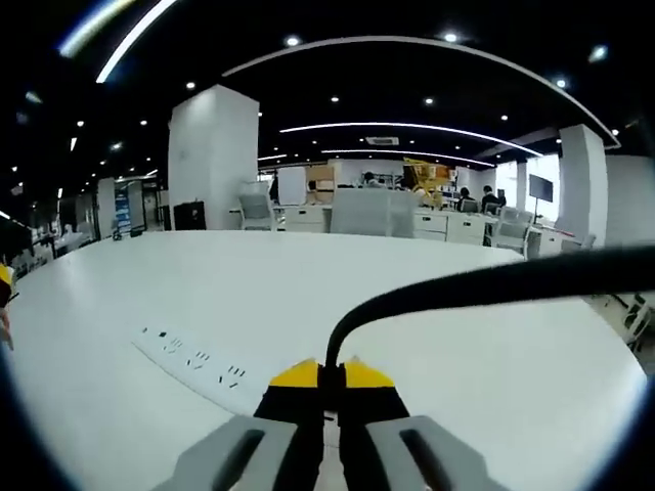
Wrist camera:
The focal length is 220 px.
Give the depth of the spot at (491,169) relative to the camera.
about 455.4 centimeters
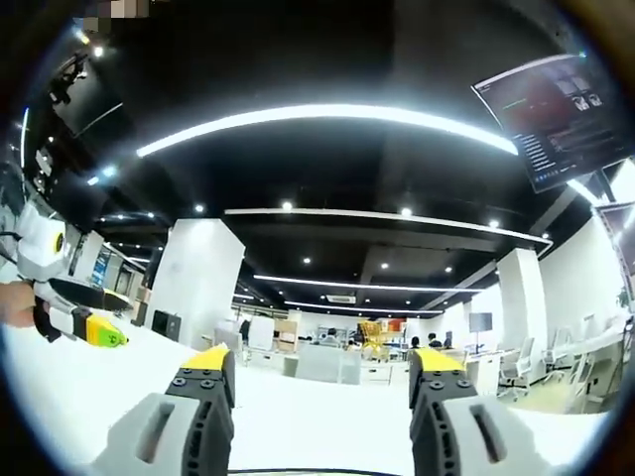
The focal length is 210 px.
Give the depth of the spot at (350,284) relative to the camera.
about 518.1 centimeters
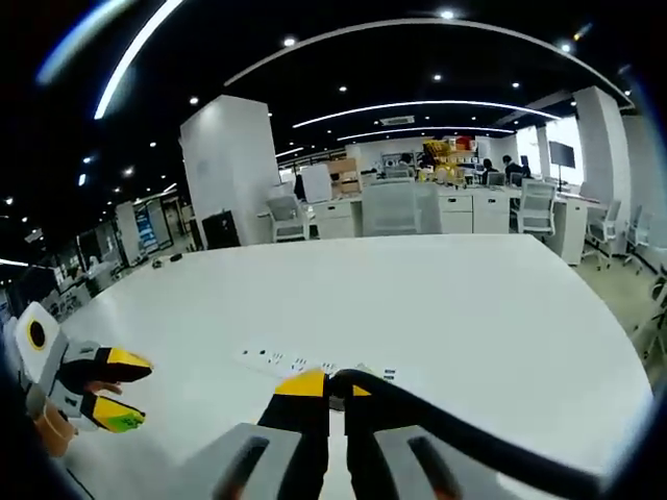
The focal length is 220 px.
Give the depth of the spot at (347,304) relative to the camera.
about 41.9 centimeters
